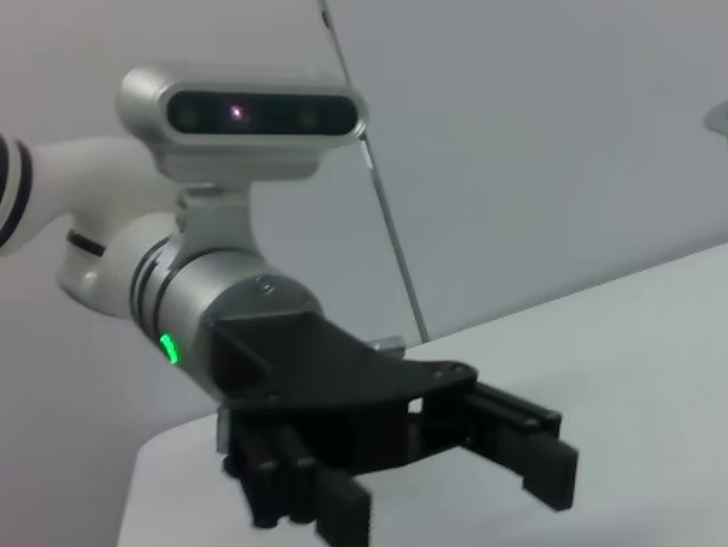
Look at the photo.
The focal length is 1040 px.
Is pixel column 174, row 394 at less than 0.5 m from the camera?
nope

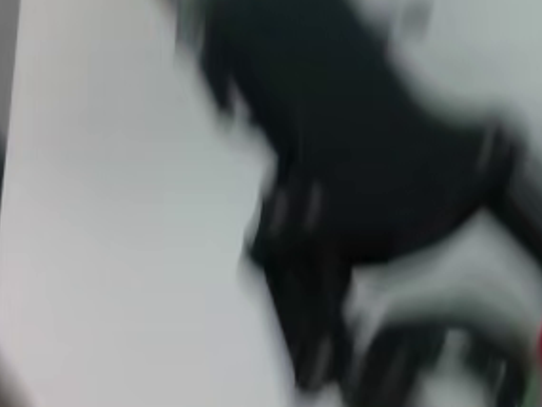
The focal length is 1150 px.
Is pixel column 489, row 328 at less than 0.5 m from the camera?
yep

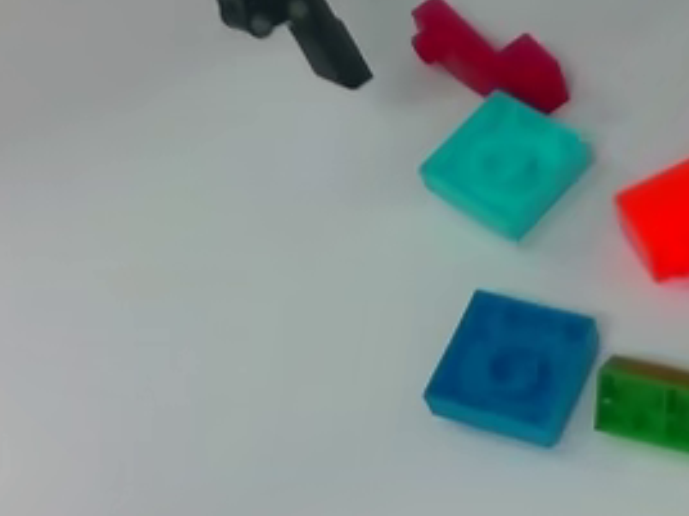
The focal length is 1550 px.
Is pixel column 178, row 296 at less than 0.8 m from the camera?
yep

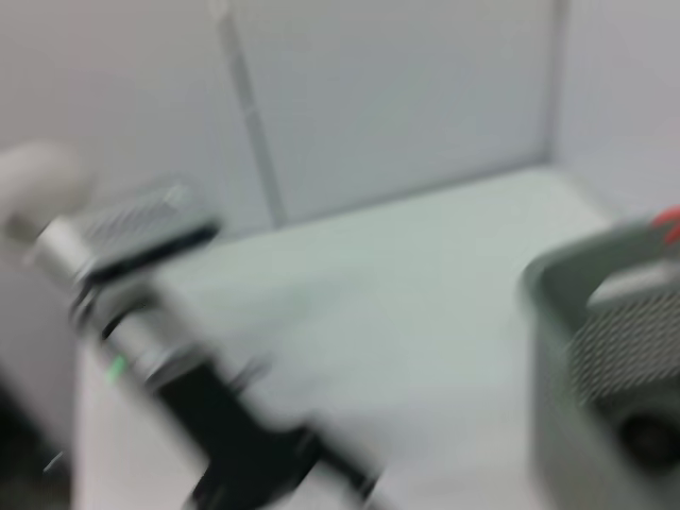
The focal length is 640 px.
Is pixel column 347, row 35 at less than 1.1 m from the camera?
yep

